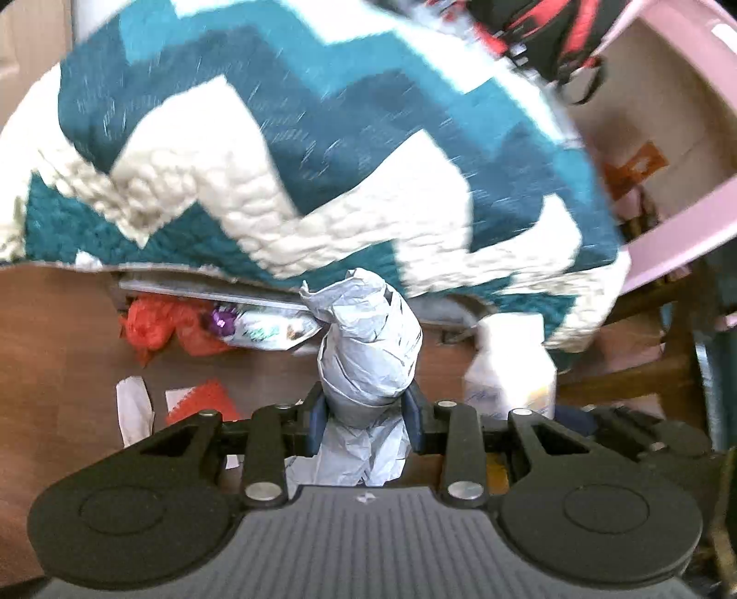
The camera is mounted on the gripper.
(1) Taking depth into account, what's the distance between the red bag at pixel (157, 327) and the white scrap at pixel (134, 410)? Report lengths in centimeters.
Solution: 12.4
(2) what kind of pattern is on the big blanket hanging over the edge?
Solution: it has a zigzag pattern in white, teal and dark blue.
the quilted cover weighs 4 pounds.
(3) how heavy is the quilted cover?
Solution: 4 pounds
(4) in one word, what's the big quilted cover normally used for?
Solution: warmth
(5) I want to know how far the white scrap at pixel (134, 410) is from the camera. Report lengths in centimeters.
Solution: 38.6
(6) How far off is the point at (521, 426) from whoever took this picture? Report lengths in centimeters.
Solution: 8.2
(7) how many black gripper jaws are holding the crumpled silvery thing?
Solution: two
